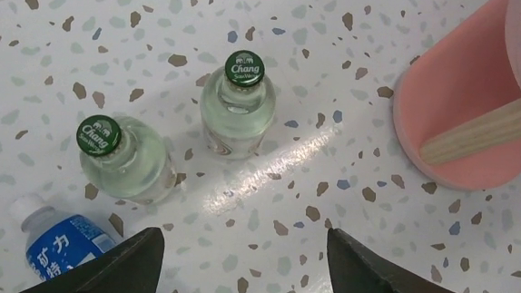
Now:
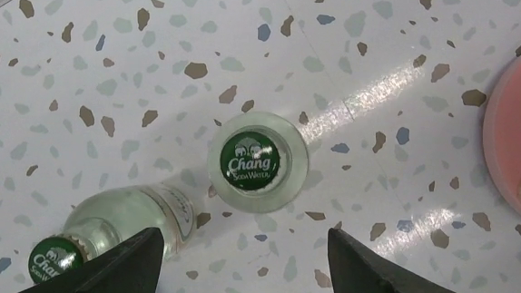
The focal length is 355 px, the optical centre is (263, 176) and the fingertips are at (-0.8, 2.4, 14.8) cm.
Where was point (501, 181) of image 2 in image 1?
[408, 146]
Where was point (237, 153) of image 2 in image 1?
[237, 62]
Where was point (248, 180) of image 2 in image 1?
[245, 79]
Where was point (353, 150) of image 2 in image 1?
[301, 125]
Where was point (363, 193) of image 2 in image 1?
[310, 159]
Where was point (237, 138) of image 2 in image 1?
[236, 54]
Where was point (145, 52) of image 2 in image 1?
[135, 43]
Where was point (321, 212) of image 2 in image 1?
[278, 173]
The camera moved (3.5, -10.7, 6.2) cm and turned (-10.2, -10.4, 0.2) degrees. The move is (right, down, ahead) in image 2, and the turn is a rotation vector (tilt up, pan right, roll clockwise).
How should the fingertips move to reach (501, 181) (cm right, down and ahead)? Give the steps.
In image 1: (408, 146)
Lens distortion: small
With the camera's turn undone = (408, 146) rotated by (10.2, 10.4, -0.2) degrees = (497, 73)
Shift in y = 73 - 181 = -108 px
Pixels from centre = 73 - 176 = -103 px
Depth = (focal length * move down - pixels from centre * move ahead) / shift = (355 * (-10.7) - (-103) * 6.2) / (-108) = (-3798.5 - (-638.6)) / (-108) = -3159.9 / (-108) = 29.3 cm
Right of the camera ~ 19.9 cm
Down from the camera ~ 0.5 cm
From the fingertips = (right, down, depth) - fingertips = (19.9, 0.5, 29.3) - (-0.8, 2.4, 14.8) = (20.7, -1.9, 14.5) cm
If I closed now, would that point be between the fingertips? no
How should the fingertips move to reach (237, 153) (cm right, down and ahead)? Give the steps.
In image 1: (237, 62)
Lens distortion: small
With the camera's turn undone = (237, 62) rotated by (10.2, 10.4, -0.2) degrees = (302, -13)
Shift in y = -13 - 153 = -166 px
Pixels from centre = -13 - 176 = -189 px
Depth = (focal length * move down - pixels from centre * move ahead) / shift = (355 * (-10.7) - (-189) * 6.2) / (-166) = (-3798.5 - (-1171.8)) / (-166) = -2626.7 / (-166) = 15.8 cm
Right of the camera = (x - centre x) * depth / focal length = (237 - 263) * 15.8 / 355 = -1.2 cm
Down from the camera = (y - centre y) * depth / focal length = (153 - 176) * 15.8 / 355 = -1.0 cm
From the fingertips = (right, down, depth) - fingertips = (-1.2, -1.0, 15.8) - (-0.8, 2.4, 14.8) = (-0.4, -3.4, 1.0) cm
If I closed now, would that point be between the fingertips? no
